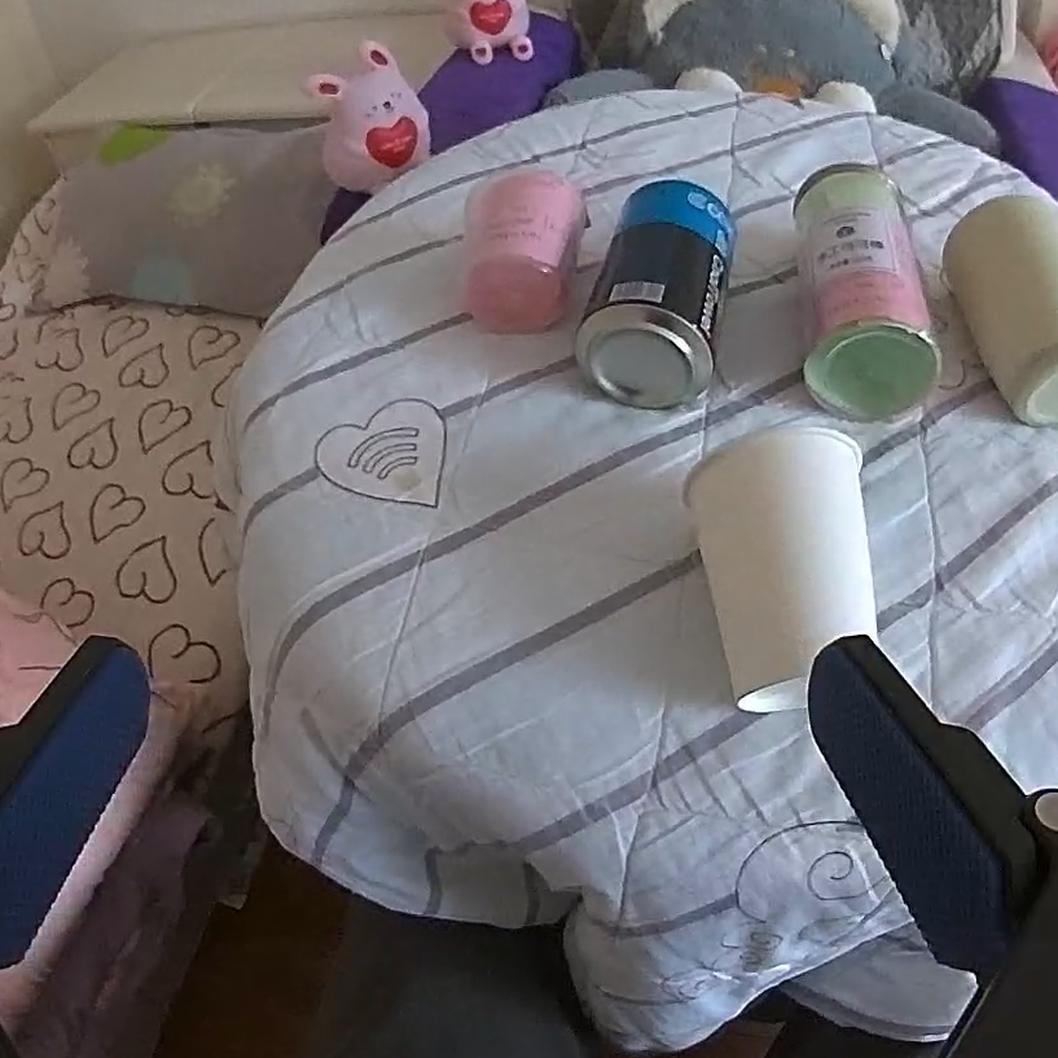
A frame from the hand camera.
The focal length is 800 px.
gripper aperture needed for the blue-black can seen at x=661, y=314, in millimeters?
around 59 millimeters
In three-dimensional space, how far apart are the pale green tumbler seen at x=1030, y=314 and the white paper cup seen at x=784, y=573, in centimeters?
around 20.2 centimeters
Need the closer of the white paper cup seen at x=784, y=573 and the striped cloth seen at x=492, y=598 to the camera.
the white paper cup
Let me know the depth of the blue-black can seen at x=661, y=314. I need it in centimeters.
around 33.8 centimeters
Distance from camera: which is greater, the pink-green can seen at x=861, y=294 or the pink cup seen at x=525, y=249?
the pink cup
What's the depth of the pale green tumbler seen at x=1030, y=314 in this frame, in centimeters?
around 31.4 centimeters
